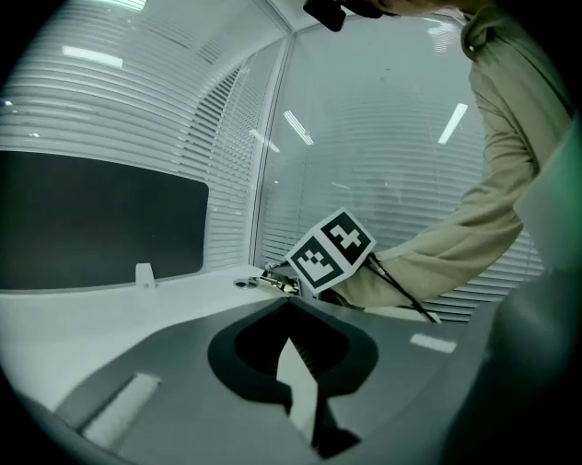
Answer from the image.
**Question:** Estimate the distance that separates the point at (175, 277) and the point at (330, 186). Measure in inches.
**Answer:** 19.6 inches.

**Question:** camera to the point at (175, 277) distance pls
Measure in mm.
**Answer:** 271 millimeters.

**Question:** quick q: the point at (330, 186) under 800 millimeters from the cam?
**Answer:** Yep.

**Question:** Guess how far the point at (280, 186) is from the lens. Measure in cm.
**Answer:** 49.8 centimeters.

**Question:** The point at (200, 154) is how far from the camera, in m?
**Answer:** 0.320 meters.

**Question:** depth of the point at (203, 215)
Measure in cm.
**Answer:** 31.5 centimeters.

